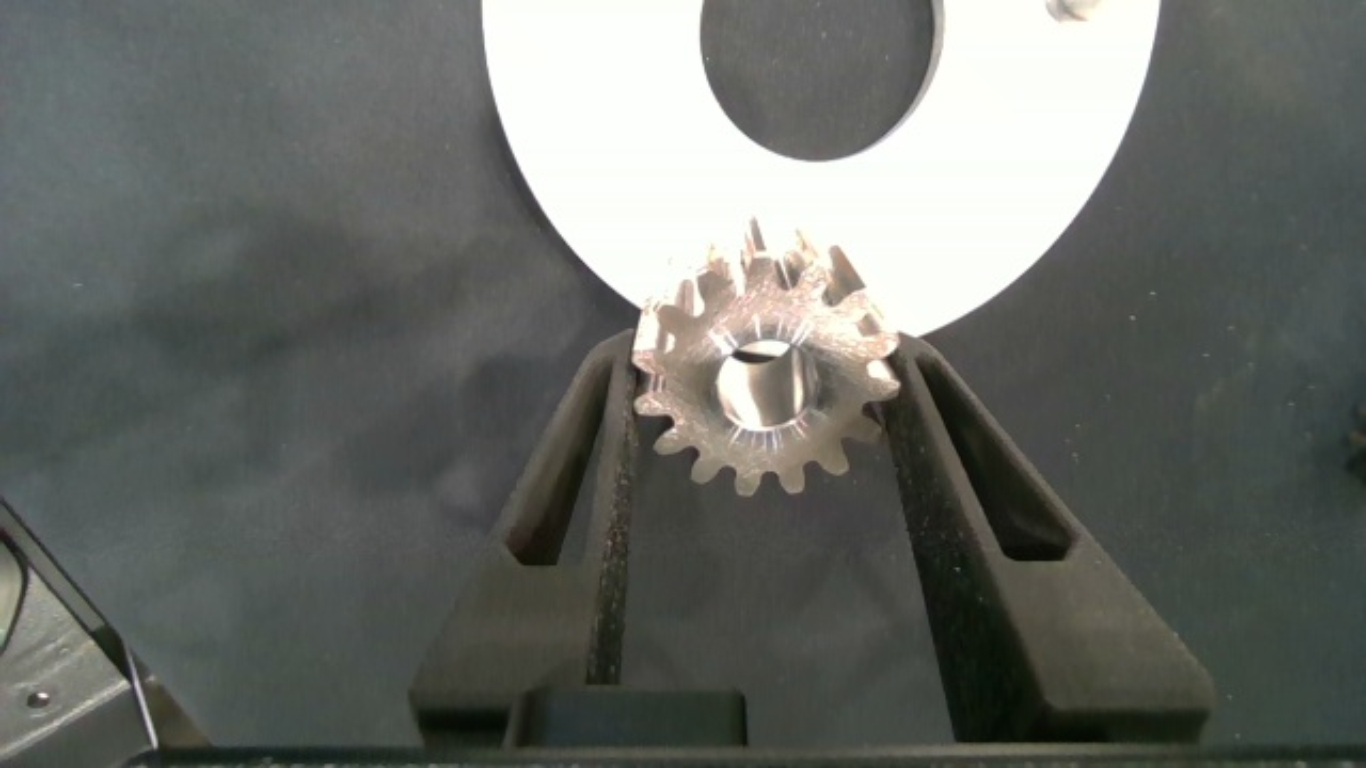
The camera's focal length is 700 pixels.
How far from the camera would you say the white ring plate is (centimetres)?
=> 14.5 centimeters
